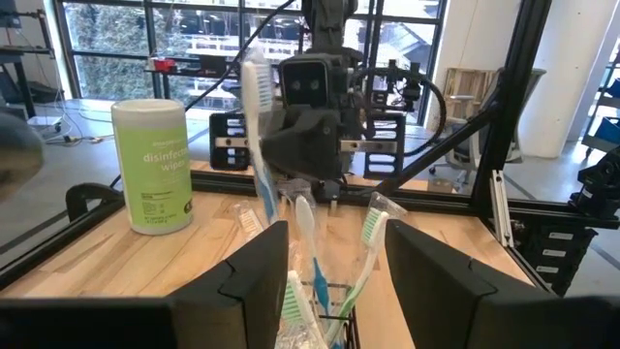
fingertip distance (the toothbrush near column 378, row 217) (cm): 13.1
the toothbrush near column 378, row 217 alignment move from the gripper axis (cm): 3.9 to the right and 5.3 down
